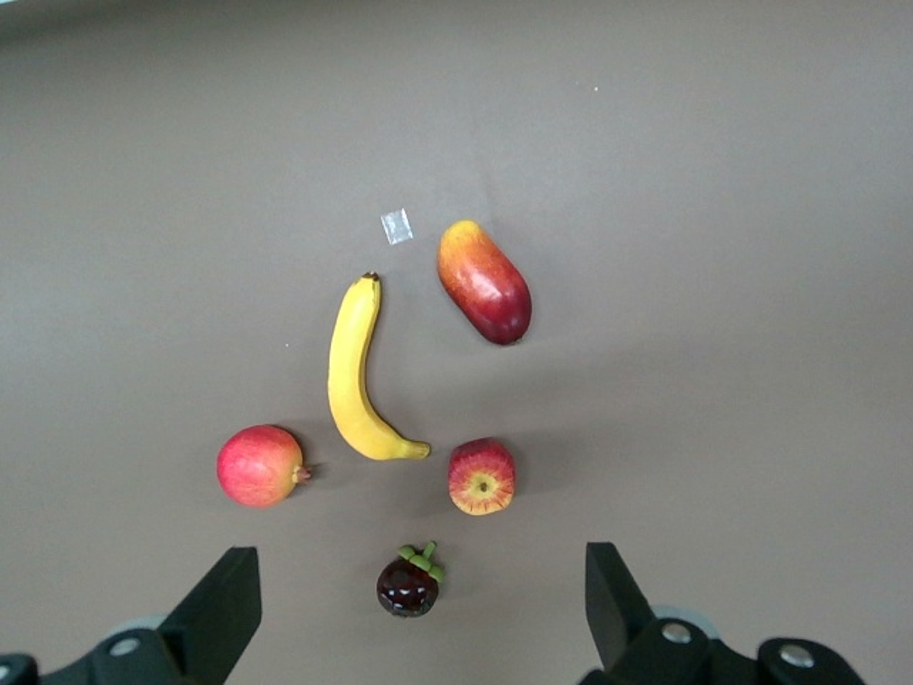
[request] What's the grasp width for the small red apple located at column 480, row 474? In mm, please.
[reply] 61
[request] So how far is the small red apple located at column 480, row 474 from the curved yellow banana located at column 365, row 431? In mm, please.
[reply] 118
[request] From this vantage point, how far off is the curved yellow banana? In mm, please.
[reply] 534
[request] From the camera, how far is the small red apple located at column 480, row 474? In mm, please.
[reply] 506
